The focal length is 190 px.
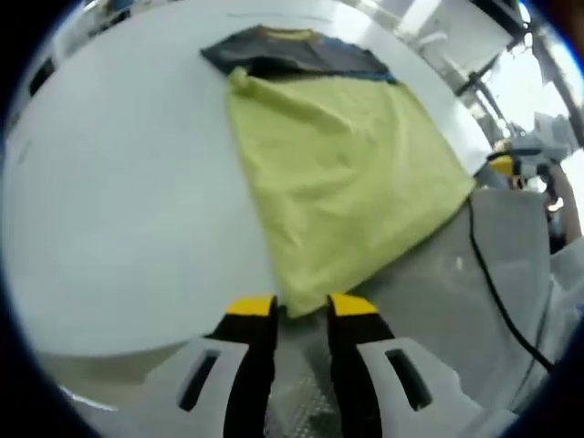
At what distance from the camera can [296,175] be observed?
0.159 metres

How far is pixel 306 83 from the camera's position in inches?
7.80

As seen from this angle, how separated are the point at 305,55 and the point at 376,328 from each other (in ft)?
1.089

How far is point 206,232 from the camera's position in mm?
133

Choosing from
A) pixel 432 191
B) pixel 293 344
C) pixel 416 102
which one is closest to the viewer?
pixel 293 344

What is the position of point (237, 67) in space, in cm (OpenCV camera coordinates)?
(-6.7, -15.9, 16.0)

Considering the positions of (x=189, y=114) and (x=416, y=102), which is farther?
(x=416, y=102)

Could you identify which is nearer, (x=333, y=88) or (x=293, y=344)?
(x=293, y=344)

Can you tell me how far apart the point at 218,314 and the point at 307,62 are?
0.314m

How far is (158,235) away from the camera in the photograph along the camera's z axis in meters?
0.121

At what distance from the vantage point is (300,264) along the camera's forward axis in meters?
0.140

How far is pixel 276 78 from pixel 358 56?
21.9 centimetres

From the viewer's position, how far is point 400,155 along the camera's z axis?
0.669 ft

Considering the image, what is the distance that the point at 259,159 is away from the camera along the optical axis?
15.6 centimetres

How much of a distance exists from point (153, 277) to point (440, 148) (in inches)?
16.03

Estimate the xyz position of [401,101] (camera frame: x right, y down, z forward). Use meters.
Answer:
(0.169, -0.186, 0.251)

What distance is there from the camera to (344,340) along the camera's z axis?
0.064 m
